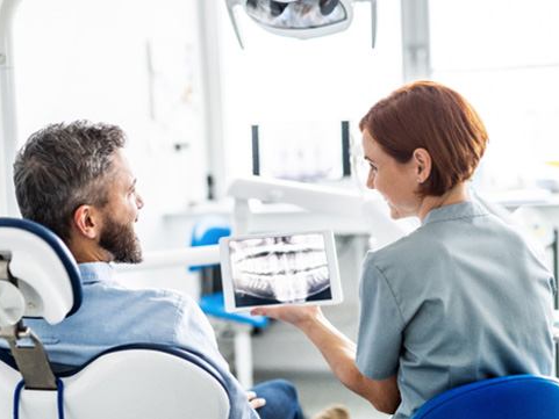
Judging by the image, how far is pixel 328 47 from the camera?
12.9 feet

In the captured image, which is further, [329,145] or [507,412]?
[329,145]

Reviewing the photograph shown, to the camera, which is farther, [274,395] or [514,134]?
[514,134]

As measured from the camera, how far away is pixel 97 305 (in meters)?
1.15

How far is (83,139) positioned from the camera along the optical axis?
1.23 metres

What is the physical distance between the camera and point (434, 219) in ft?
4.18

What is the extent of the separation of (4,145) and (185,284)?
192 centimetres

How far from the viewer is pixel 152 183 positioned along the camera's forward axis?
3.41 metres

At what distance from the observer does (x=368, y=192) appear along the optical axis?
1.88 metres

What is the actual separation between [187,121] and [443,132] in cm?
270

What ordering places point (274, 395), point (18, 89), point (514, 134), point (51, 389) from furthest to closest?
point (514, 134) → point (18, 89) → point (274, 395) → point (51, 389)

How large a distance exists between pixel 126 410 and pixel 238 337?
2266 mm

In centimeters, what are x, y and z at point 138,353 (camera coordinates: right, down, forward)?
(-20, 20, 103)

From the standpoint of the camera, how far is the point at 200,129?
406cm

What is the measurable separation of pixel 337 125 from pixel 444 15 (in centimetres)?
78

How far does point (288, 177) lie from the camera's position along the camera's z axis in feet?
13.2

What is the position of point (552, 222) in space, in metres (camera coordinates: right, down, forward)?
(1.18, 0.06, 3.22)

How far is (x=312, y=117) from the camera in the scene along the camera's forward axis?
400cm

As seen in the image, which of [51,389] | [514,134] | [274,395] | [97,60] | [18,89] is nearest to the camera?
[51,389]

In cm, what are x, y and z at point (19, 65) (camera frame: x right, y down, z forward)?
(-83, -46, 230)

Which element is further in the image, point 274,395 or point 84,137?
point 274,395

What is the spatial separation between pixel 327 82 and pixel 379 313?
2864 mm

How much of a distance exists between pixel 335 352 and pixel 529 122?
256 centimetres
